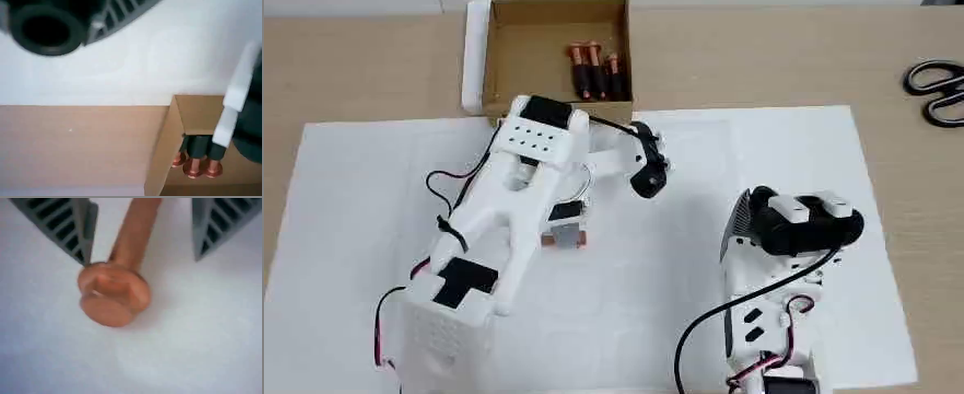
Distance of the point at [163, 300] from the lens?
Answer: Roughly 15.4 cm
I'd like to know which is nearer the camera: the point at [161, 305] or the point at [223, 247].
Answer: The point at [223, 247]
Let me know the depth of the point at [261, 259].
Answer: Roughly 14.1 cm
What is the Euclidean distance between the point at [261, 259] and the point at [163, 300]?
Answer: Roughly 7.9 cm
